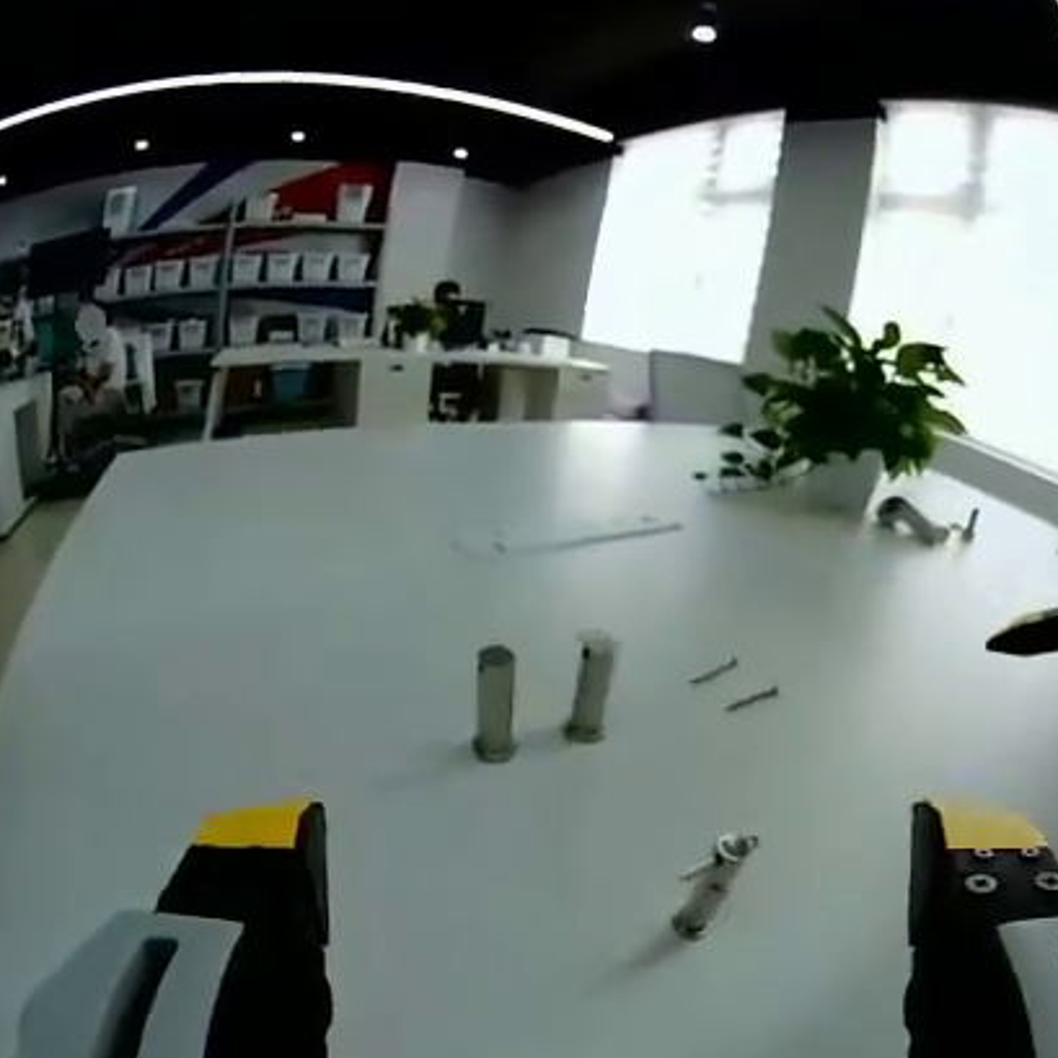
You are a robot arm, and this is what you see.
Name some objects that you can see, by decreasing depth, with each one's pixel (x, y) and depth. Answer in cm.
- white storage bin: [345, 327]; 421.9 cm
- white storage bin: [311, 327]; 405.9 cm
- white storage bin: [316, 267]; 380.8 cm
- white storage bin: [353, 200]; 367.6 cm
- white storage bin: [244, 329]; 367.5 cm
- green potted plant: [417, 322]; 293.6 cm
- green potted plant: [844, 410]; 86.2 cm
- metal cylinder: [585, 723]; 31.4 cm
- metal cylinder: [492, 738]; 28.4 cm
- metal cylinder: [712, 883]; 18.7 cm

